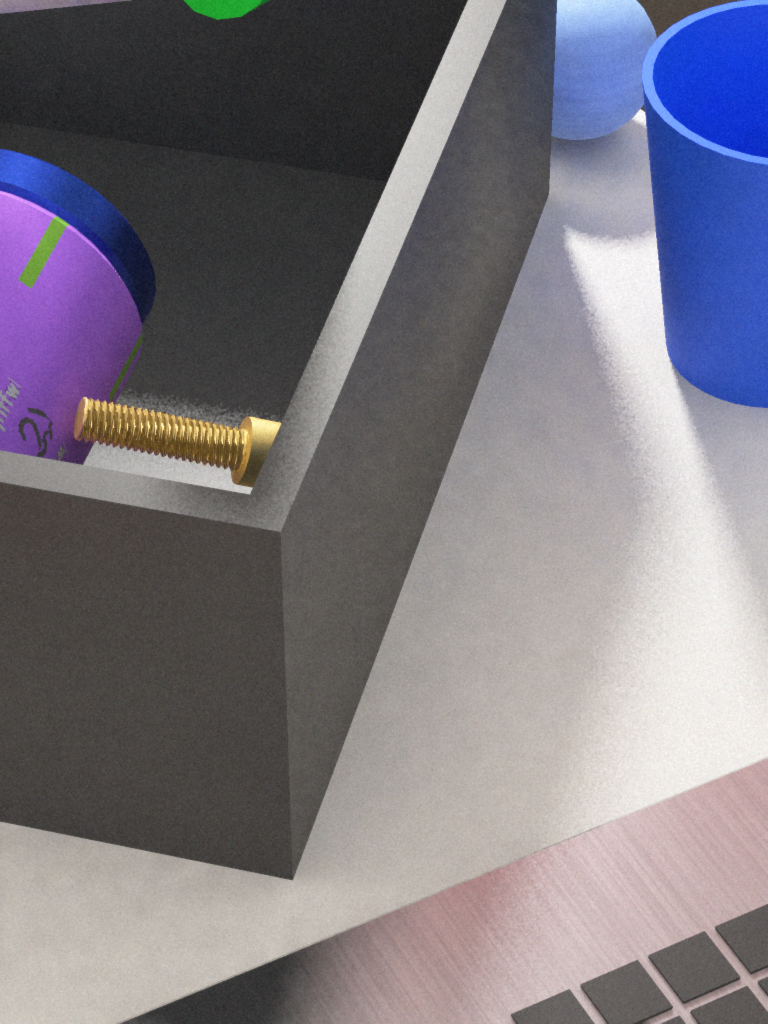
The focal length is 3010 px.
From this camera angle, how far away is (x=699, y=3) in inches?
61.02

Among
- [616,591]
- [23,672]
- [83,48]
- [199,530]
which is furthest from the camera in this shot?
[83,48]

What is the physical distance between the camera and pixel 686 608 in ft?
2.730

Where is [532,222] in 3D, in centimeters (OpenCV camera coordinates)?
(4.7, -9.1, 95.1)

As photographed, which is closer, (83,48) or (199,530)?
(199,530)

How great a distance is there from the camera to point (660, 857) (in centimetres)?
75.0

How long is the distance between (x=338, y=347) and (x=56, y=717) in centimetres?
11.5

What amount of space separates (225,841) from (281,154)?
11.73 inches

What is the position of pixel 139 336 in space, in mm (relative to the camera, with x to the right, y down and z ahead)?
(-67, -48, 831)

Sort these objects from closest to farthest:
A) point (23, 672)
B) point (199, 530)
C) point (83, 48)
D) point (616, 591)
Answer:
1. point (199, 530)
2. point (23, 672)
3. point (616, 591)
4. point (83, 48)

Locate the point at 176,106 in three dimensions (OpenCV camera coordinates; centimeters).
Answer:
(-6.7, -13.2, 97.6)

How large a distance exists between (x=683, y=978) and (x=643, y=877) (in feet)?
0.109

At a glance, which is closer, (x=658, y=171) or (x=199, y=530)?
(x=199, y=530)

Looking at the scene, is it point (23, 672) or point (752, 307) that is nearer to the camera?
point (23, 672)

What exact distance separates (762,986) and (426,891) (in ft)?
0.297

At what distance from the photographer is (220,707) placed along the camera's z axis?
2.374 feet

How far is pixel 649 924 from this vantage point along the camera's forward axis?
0.734 metres

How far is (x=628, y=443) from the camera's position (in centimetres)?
88.3

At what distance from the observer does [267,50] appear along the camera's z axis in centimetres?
95.2

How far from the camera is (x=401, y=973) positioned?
72.3 centimetres

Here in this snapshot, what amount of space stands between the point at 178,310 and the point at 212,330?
15mm

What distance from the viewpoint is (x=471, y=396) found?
0.896 metres
